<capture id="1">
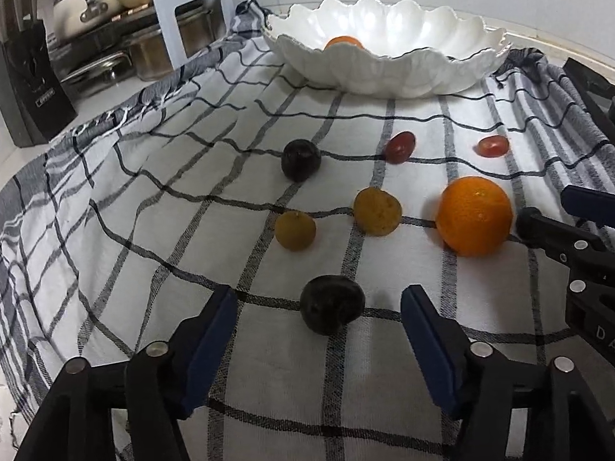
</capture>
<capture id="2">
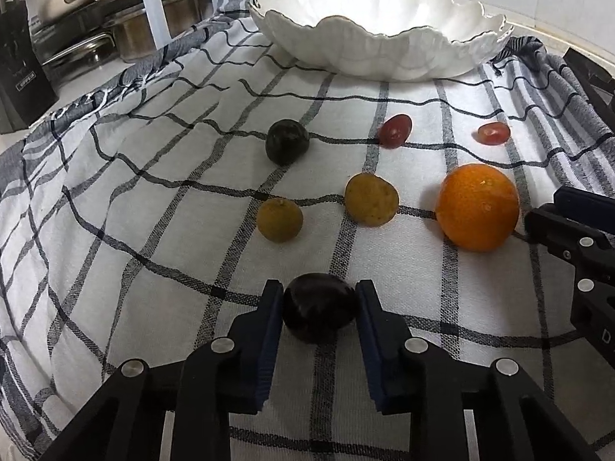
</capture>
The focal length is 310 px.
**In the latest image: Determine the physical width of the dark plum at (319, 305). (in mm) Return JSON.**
{"answer_mm": 28}

